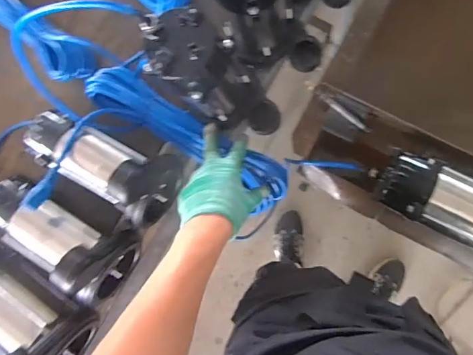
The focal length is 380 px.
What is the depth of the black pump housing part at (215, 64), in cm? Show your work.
Endpoints: (144, 15), (265, 134)
Physical span: about 24.3 cm
Span in pixels = sqrt((265 - 144)^2 + (134 - 15)^2) = 170 px
Distance = focal length * physical span / span in pixels = 380 * 24.3 / 170 = 54.3 cm
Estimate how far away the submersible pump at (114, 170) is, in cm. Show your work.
Endpoints: (23, 141), (177, 193)
Physical span: about 25.0 cm
Span in pixels = sqrt((177 - 23)^2 + (193 - 141)^2) = 163 px
Distance = focal length * physical span / span in pixels = 380 * 25.0 / 163 = 58.3 cm
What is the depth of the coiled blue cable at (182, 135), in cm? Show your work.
Endpoints: (95, 72), (281, 199)
Physical span: about 36.6 cm
Span in pixels = sqrt((281 - 95)^2 + (199 - 72)^2) = 225 px
Distance = focal length * physical span / span in pixels = 380 * 36.6 / 225 = 61.8 cm
